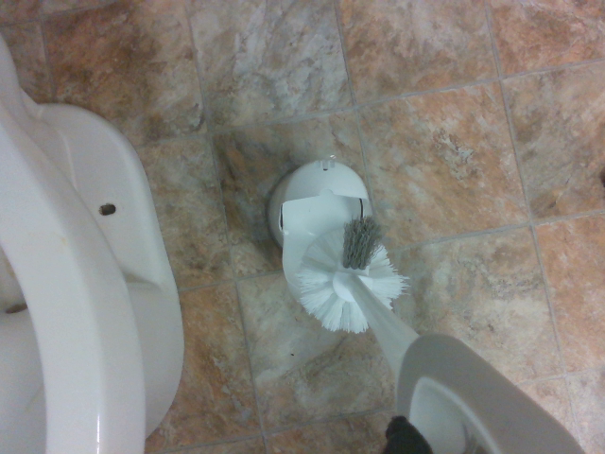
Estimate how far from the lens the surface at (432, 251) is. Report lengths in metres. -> Approximately 0.757 m.
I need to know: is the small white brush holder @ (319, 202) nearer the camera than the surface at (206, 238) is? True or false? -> True.
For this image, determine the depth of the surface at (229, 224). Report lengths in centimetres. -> Approximately 76.4 cm.
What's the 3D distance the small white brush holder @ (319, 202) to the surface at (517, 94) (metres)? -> Approximately 0.337 m.
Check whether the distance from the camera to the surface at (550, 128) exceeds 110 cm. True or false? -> False.
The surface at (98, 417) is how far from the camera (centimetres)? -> Approximately 36.5 cm.
